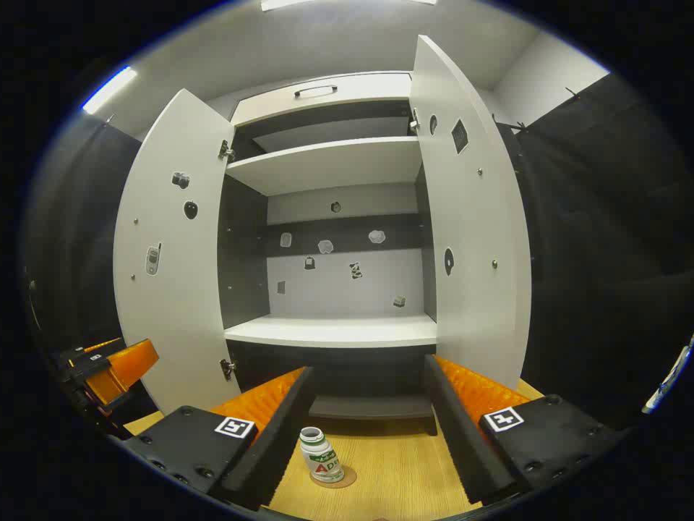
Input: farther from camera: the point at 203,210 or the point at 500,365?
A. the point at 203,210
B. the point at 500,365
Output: A. the point at 203,210
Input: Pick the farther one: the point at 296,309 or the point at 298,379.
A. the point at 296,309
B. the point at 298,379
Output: A. the point at 296,309
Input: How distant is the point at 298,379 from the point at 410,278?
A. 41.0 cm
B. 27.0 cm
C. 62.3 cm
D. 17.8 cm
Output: C. 62.3 cm
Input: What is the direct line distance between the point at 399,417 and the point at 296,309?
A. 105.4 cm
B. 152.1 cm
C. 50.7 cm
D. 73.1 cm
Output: C. 50.7 cm
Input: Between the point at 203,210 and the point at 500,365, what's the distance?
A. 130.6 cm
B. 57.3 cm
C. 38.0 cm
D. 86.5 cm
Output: B. 57.3 cm
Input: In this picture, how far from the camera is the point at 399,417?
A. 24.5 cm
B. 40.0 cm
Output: B. 40.0 cm
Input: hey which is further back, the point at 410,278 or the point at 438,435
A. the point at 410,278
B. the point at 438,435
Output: A. the point at 410,278
